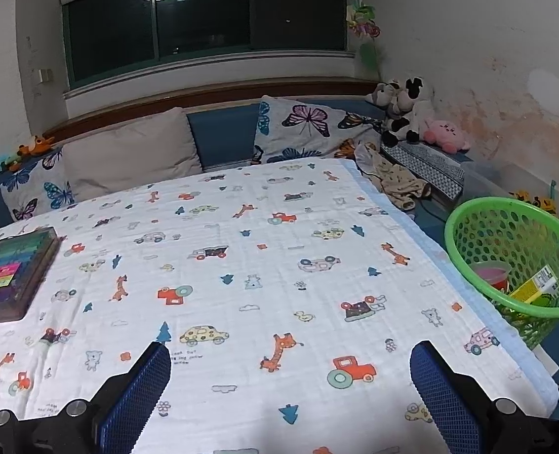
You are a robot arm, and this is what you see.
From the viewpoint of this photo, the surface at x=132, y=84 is 1703 millimetres away.
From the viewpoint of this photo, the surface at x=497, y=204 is 444 millimetres away.
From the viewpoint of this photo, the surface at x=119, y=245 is 451 millimetres away.
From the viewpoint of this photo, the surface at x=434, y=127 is 1196 millimetres away.
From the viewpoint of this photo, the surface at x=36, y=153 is 1140 millimetres away.
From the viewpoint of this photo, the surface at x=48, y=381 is 227 millimetres away.
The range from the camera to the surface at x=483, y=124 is 1034 millimetres.
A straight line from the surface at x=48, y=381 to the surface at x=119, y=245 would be 260 millimetres long.
